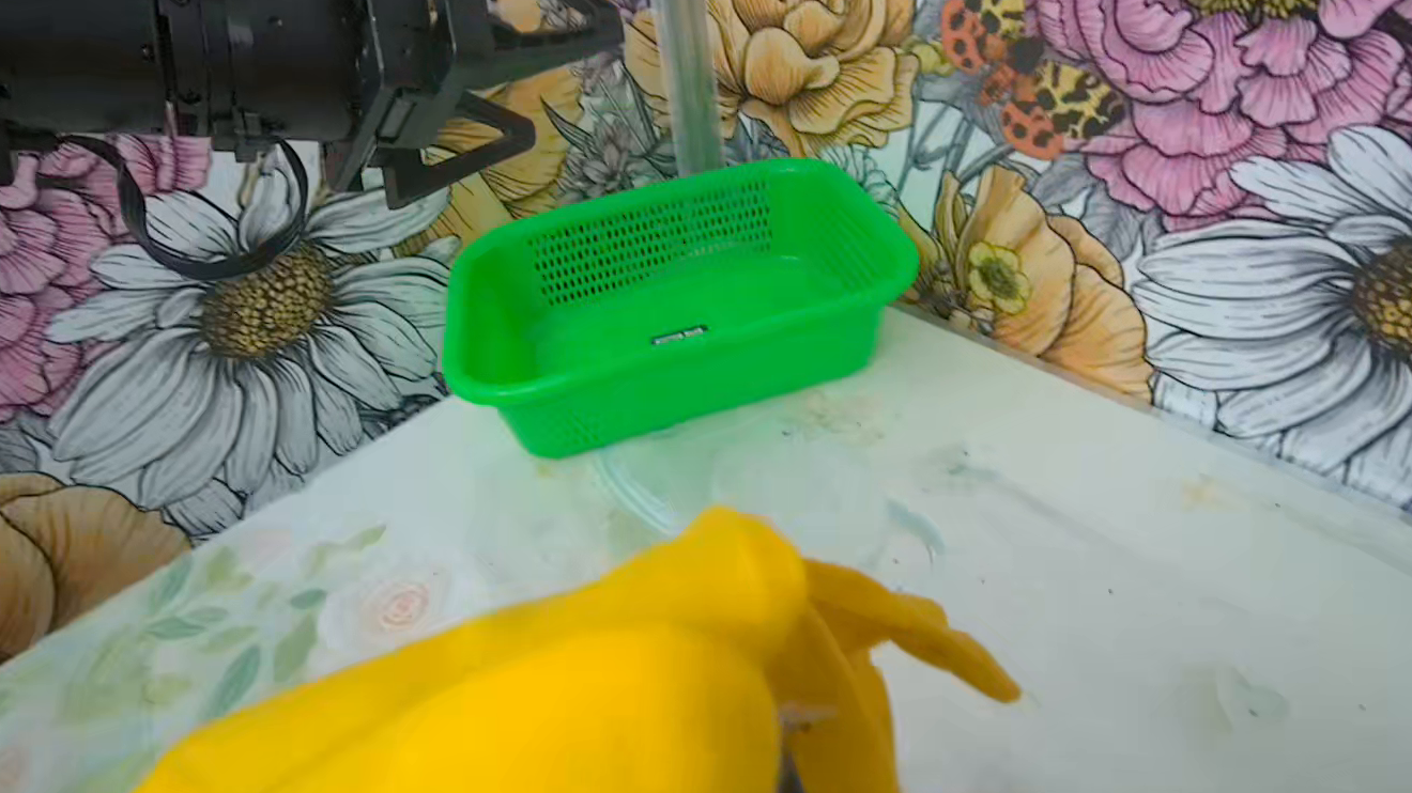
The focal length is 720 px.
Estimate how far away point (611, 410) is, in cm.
54.6
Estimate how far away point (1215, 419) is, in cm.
53.2
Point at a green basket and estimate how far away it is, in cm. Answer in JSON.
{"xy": [676, 300], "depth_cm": 72.2}
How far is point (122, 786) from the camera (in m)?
0.418
